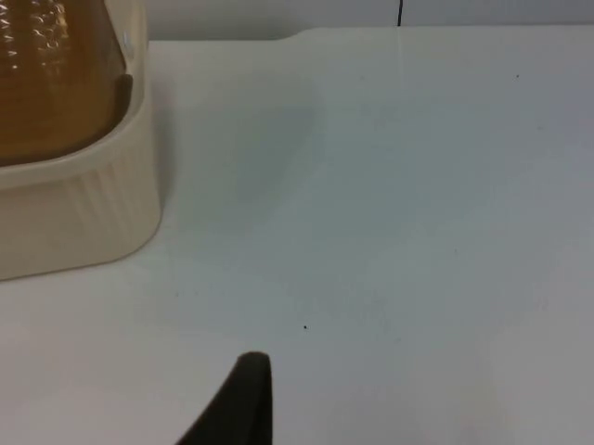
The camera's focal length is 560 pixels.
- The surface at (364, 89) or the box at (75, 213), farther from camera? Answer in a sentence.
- Depth comparison of the surface at (364, 89) and the box at (75, 213): the farther is the surface at (364, 89).
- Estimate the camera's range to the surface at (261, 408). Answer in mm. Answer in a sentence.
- The surface at (261, 408) appears at a camera distance of 91 millimeters.
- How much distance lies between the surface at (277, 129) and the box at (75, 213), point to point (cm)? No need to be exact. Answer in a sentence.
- The surface at (277, 129) and the box at (75, 213) are 25 centimeters apart.
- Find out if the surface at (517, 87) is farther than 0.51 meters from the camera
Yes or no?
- Yes.
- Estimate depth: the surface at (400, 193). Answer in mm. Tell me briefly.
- The surface at (400, 193) is at a depth of 535 millimeters.
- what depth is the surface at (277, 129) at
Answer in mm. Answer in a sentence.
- The camera is separated from the surface at (277, 129) by 604 millimeters.
